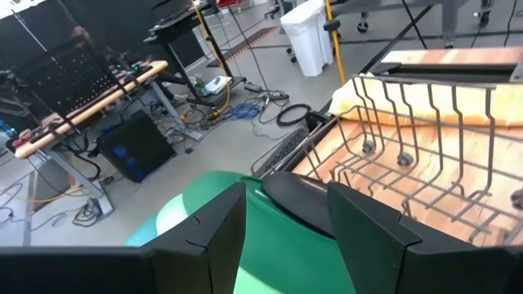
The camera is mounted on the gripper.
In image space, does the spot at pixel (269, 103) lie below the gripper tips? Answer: no
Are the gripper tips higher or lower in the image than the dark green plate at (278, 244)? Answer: higher
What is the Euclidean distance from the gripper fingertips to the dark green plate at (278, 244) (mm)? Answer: 122 mm
